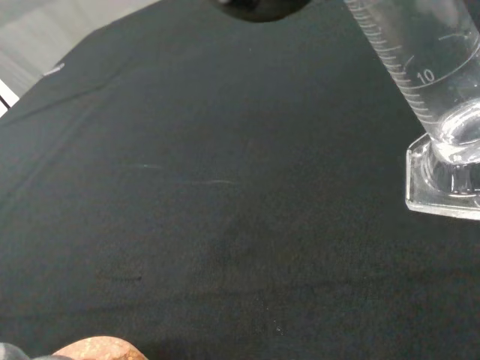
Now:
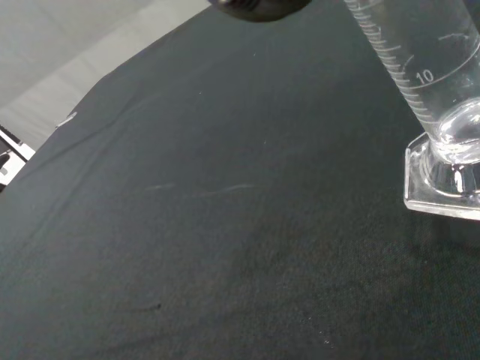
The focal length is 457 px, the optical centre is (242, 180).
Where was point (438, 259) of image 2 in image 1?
[374, 277]
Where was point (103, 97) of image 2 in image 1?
[93, 55]
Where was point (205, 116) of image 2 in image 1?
[195, 102]
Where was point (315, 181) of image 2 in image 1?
[288, 190]
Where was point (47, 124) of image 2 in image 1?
[25, 62]
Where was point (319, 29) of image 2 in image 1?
[312, 38]
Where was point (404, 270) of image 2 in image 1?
[347, 281]
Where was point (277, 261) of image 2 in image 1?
[247, 256]
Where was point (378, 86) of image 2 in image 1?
[354, 111]
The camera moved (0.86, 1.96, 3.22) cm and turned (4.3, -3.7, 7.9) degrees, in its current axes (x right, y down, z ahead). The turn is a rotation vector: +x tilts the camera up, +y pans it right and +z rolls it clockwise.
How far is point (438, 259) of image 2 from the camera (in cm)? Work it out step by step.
Match in image 1: (374, 277)
Lens distortion: small
Corrected for the turn = (374, 277) rotated by (-4.3, 3.7, -7.9) degrees = (424, 294)
Disparity in y = 294 - 259 = 35 px
Pixels from centre = 294 - 180 = 114 px
Depth = (focal length × move down - pixels from centre × move ahead) / disparity = (457 × 1.96 - 114 × 3.22) / 35 = (895.72 - 367.08) / 35 = 528.64 / 35 = 15.1 cm
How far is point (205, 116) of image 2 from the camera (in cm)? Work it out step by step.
Match in image 1: (195, 102)
Lens distortion: small
Corrected for the turn = (195, 102) rotated by (-4.3, 3.7, -7.9) degrees = (217, 142)
Disparity in y = 142 - 116 = 26 px
Pixels from centre = 142 - 180 = -38 px
Depth = (focal length × move down - pixels from centre × move ahead) / disparity = (457 × 1.96 - (-38) × 3.22) / 26 = (895.72 - (-122.36)) / 26 = 1018.08 / 26 = 39.2 cm
